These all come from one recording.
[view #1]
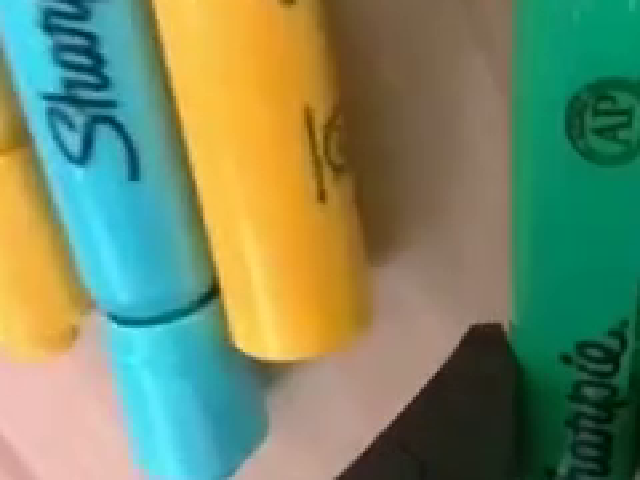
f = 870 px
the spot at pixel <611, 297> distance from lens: 8 cm
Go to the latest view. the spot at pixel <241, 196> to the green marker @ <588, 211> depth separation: 2 cm
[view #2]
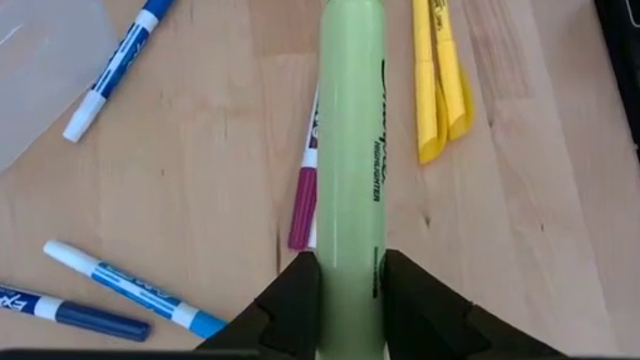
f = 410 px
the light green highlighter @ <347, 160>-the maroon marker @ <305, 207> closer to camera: the light green highlighter
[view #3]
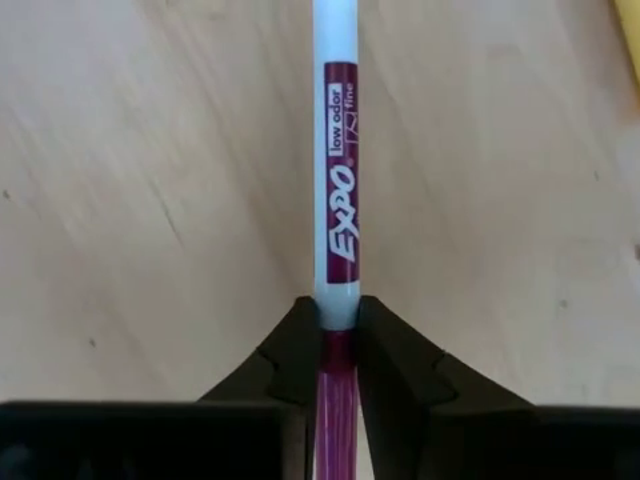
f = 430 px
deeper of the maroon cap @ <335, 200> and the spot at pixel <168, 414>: the maroon cap @ <335, 200>
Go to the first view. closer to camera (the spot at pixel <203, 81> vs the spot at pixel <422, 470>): the spot at pixel <422, 470>
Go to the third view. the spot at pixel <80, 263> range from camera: 12 cm
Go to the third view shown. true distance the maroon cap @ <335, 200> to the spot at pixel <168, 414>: 7 cm
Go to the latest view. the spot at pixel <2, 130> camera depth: 11 cm
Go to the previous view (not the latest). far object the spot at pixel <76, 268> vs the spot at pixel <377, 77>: the spot at pixel <76, 268>
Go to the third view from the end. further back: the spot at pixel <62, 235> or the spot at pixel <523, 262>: the spot at pixel <62, 235>
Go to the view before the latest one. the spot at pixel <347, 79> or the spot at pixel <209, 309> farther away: the spot at pixel <209, 309>
